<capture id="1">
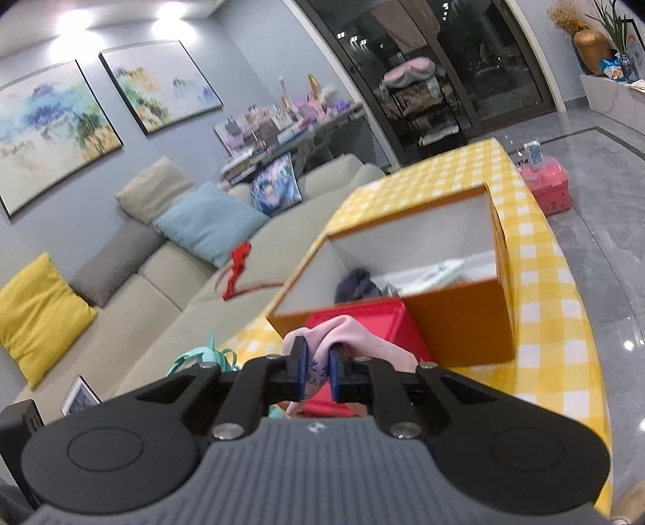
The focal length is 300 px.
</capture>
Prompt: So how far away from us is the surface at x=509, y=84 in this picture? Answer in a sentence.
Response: In camera coordinates, the surface at x=509, y=84 has a depth of 1.816 m.

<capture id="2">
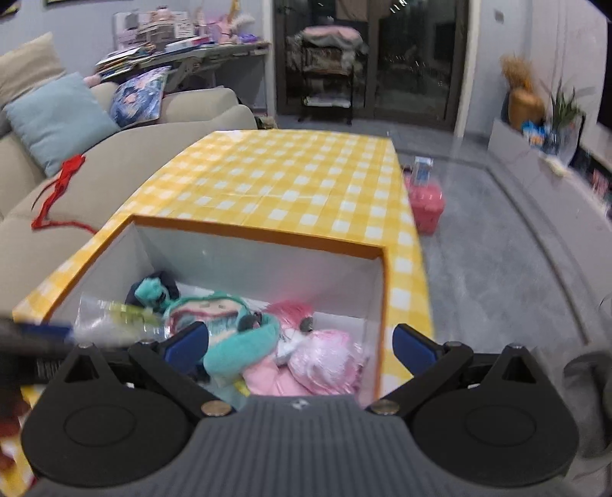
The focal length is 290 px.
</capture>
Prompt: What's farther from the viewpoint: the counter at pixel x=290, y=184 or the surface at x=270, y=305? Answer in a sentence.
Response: Comparing how far the counter at pixel x=290, y=184 and the surface at x=270, y=305 are from the camera, the farther is the counter at pixel x=290, y=184.

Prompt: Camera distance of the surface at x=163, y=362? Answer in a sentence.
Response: Measured from the camera, the surface at x=163, y=362 is 0.080 m away.

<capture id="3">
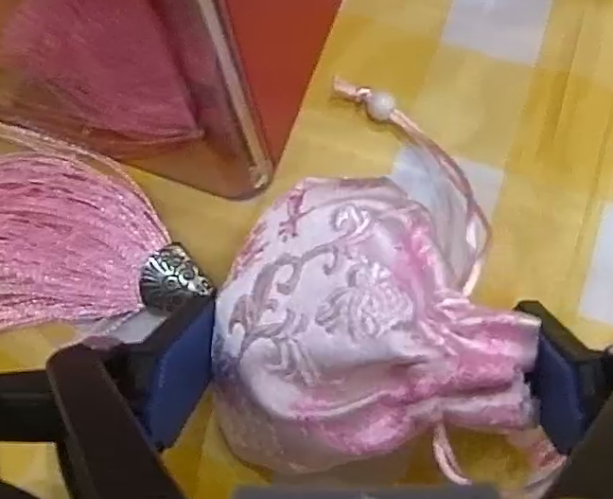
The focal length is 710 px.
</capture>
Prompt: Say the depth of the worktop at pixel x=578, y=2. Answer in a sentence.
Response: Relative to the camera, the worktop at pixel x=578, y=2 sits at a depth of 0.178 m.

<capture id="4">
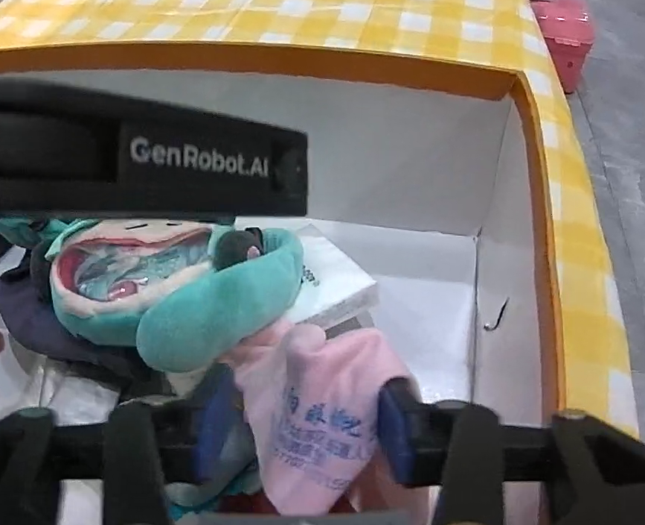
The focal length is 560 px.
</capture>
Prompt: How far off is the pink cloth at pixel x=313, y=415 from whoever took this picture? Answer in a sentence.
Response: The camera is separated from the pink cloth at pixel x=313, y=415 by 0.126 m.

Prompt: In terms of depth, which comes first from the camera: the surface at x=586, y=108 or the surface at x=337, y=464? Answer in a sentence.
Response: Comparing the surface at x=586, y=108 with the surface at x=337, y=464, the nearer to the camera is the surface at x=337, y=464.

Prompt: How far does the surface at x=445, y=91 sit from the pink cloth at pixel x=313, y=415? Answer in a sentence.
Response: The real-world distance between the pink cloth at pixel x=313, y=415 and the surface at x=445, y=91 is approximately 0.155 m.

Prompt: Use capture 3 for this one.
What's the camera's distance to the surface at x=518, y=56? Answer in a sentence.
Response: The depth of the surface at x=518, y=56 is 0.175 m.

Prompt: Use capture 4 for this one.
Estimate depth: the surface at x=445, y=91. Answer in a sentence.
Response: The surface at x=445, y=91 lies at roughly 0.224 m from the camera.

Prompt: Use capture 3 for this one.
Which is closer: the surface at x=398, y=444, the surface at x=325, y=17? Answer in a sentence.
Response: Of the surface at x=398, y=444 and the surface at x=325, y=17, the one in front from the camera's view is the surface at x=398, y=444.

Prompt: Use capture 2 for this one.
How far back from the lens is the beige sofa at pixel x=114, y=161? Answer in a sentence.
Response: The distance from the camera to the beige sofa at pixel x=114, y=161 comes out to 0.713 m.

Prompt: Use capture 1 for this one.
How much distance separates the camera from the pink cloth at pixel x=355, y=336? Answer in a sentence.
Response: The pink cloth at pixel x=355, y=336 appears at a camera distance of 0.130 m.

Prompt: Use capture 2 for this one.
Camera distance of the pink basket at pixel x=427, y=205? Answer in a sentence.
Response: The depth at the pink basket at pixel x=427, y=205 is 0.971 m.

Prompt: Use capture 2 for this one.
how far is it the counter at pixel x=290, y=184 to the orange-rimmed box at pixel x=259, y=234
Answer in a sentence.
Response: The direct distance between the counter at pixel x=290, y=184 and the orange-rimmed box at pixel x=259, y=234 works out to 0.310 m.

